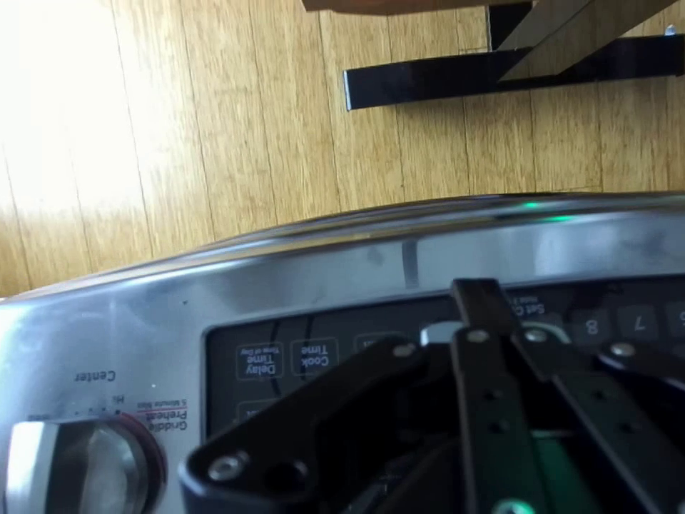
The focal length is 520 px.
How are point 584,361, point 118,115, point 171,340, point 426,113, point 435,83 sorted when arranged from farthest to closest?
point 118,115, point 426,113, point 435,83, point 171,340, point 584,361

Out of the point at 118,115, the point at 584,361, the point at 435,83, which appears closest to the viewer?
the point at 584,361

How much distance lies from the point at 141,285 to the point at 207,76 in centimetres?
97.7

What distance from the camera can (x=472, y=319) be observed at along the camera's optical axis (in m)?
0.136

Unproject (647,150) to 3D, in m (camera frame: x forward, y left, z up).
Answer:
(1.025, -0.619, 0.215)

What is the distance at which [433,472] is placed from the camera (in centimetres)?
8.6

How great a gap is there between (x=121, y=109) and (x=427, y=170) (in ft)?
2.161

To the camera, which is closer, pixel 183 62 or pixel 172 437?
pixel 172 437

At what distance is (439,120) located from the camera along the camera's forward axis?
1.057 m

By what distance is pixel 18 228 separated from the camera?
1198mm

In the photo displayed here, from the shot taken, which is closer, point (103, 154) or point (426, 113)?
point (426, 113)

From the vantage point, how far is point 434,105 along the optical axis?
105.5cm

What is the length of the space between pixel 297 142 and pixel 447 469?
1058 mm

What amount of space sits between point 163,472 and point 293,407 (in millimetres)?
140

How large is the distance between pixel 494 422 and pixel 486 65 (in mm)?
975

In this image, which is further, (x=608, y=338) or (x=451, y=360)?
(x=608, y=338)

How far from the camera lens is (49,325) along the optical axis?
9.27 inches

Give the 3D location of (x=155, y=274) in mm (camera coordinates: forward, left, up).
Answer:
(237, 82, -8)

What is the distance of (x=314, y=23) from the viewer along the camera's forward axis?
107.0cm

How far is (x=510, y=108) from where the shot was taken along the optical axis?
3.410 feet

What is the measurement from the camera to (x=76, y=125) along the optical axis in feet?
3.801

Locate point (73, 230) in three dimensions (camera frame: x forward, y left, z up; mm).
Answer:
(1186, 583, 57)

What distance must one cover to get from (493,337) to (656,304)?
0.121 metres
